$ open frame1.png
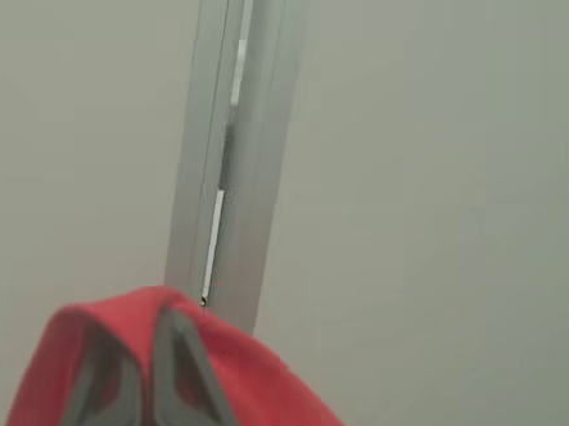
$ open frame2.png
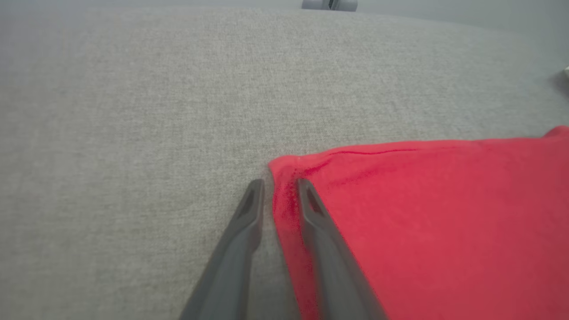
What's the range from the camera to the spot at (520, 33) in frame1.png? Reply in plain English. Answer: The camera is separated from the spot at (520, 33) in frame1.png by 53.0 cm.
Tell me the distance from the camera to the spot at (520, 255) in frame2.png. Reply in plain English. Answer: Looking through the camera, the spot at (520, 255) in frame2.png is about 10.0 cm away.
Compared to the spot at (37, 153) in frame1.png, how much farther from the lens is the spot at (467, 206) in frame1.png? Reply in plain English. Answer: Relative to the spot at (37, 153) in frame1.png, the spot at (467, 206) in frame1.png is further back by 14.5 cm.
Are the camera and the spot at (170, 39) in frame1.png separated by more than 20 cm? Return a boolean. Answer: True
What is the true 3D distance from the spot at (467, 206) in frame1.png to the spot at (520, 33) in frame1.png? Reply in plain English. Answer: The distance from the spot at (467, 206) in frame1.png to the spot at (520, 33) in frame1.png is 13.4 cm.
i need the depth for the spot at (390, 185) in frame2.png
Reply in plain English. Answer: The camera sees the spot at (390, 185) in frame2.png at a depth of 10.8 cm.
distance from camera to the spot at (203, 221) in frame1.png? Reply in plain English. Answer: Measured from the camera, the spot at (203, 221) in frame1.png is 44.8 cm away.
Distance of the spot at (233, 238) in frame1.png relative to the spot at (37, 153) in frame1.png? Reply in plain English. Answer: A straight line from the spot at (37, 153) in frame1.png to the spot at (233, 238) in frame1.png would be 15.0 cm long.
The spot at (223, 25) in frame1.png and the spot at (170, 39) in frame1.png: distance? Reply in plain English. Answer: Measured point to point, the spot at (223, 25) in frame1.png and the spot at (170, 39) in frame1.png are 3.9 cm apart.
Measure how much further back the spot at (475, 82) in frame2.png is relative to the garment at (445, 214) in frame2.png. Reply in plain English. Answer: The spot at (475, 82) in frame2.png sits deeper in the scene than the garment at (445, 214) in frame2.png, by 6.2 cm.
